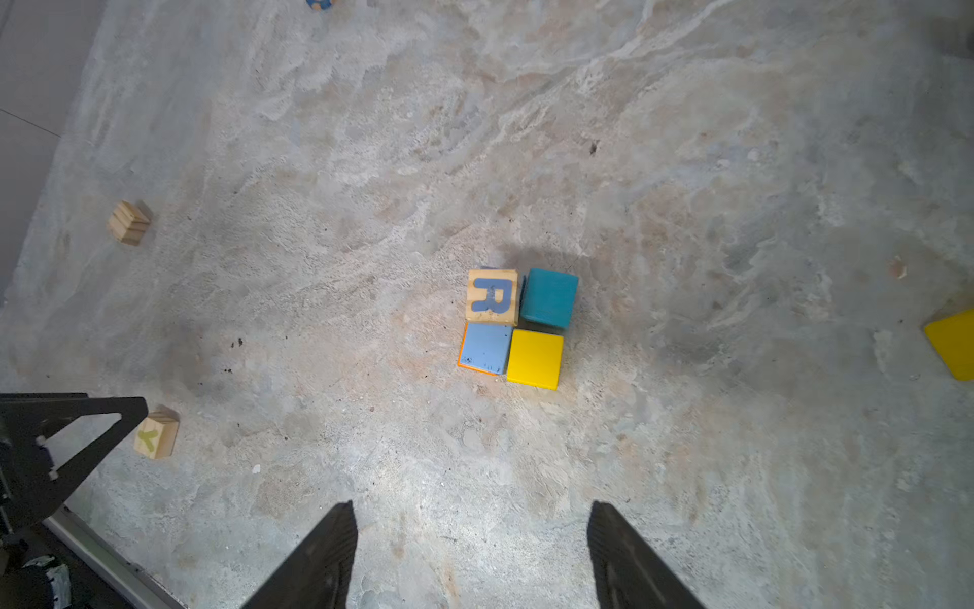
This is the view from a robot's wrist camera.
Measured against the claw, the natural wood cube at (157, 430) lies left.
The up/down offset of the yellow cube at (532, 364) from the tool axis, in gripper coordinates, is 23 mm down.
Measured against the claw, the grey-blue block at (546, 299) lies right.
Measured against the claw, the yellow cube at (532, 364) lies right.
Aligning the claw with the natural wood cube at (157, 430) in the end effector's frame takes 271 mm left and 122 mm down.
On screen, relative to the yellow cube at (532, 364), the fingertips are lower.
